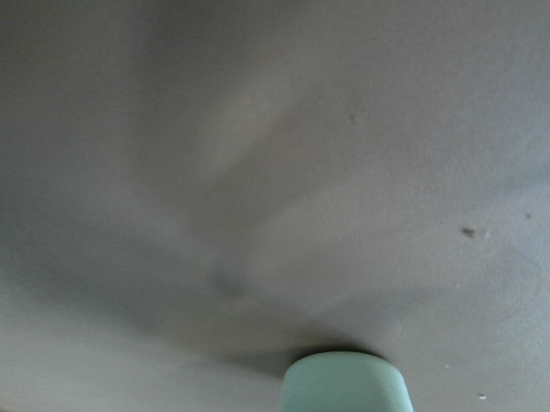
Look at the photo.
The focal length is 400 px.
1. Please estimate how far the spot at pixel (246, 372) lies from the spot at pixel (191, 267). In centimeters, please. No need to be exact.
9 centimeters
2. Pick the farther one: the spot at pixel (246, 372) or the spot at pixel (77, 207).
The spot at pixel (246, 372)
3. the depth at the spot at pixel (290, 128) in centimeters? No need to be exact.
10 centimeters
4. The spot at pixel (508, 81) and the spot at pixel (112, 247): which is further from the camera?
The spot at pixel (112, 247)
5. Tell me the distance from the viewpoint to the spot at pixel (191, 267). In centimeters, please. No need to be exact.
15 centimeters
